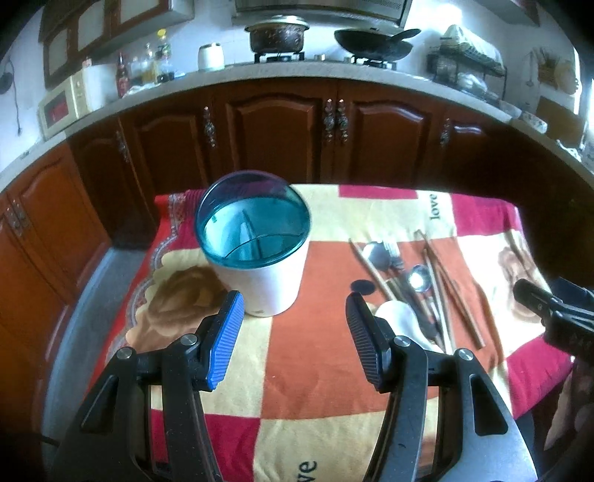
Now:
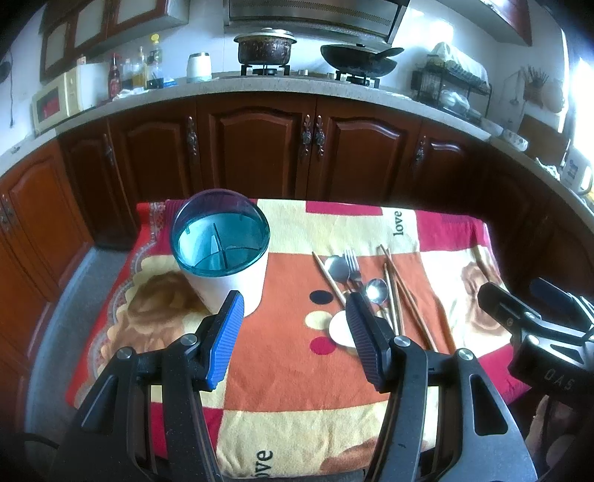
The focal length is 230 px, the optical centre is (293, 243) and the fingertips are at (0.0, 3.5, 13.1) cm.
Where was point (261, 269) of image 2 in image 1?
[302, 258]
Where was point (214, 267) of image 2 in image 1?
[245, 257]
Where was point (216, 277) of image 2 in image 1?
[251, 269]
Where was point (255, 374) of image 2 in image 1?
[295, 375]
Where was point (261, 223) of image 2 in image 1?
[299, 207]
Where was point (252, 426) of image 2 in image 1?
[294, 435]
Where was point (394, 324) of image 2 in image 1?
[440, 313]
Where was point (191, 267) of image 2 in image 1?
[222, 259]
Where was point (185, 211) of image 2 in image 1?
[211, 197]
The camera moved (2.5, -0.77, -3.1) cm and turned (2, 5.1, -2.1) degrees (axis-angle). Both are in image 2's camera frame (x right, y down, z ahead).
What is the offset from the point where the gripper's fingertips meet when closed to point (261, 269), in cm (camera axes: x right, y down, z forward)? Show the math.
Match in image 1: (302, 258)
Lens distortion: small
Without the rotation = (302, 258) rotated by (-2, -5.1, 2.1) degrees = (281, 266)
Disparity in x = 281 - 261 = 20 px
Pixels from centre = 281 - 293 = -12 px
Depth = (focal length * move right - pixels from centre * move ahead) / disparity = (230 * 2.5 - (-12) * (-3.1)) / 20 = (575 - 37.2) / 20 = 537.8 / 20 = 26.9 cm
Right of the camera = (x - centre x) * depth / focal length = (261 - 293) * 26.9 / 230 = -3.7 cm
Down from the camera = (y - centre y) * depth / focal length = (269 - 243) * 26.9 / 230 = 3.0 cm
From the fingertips = (right, down, depth) - fingertips = (-3.7, 3.0, 26.9) - (0.0, 3.5, 13.1) = (-3.7, -0.5, 13.8) cm
Is that point where the fingertips would close? no
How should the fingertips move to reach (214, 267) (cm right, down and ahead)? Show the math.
Match in image 1: (245, 257)
Lens distortion: small
Without the rotation = (245, 257) rotated by (-2, -5.1, 2.1) degrees = (222, 263)
Disparity in x = 222 - 214 = 8 px, too small to triangulate
Depth ~ 27.7 cm
Right of the camera ~ -10.0 cm
Down from the camera ~ 3.0 cm
From the fingertips = (right, down, depth) - fingertips = (-10.0, 3.0, 27.7) - (0.0, 3.5, 13.1) = (-10.0, -0.5, 14.6) cm
Is that point where the fingertips would close? no
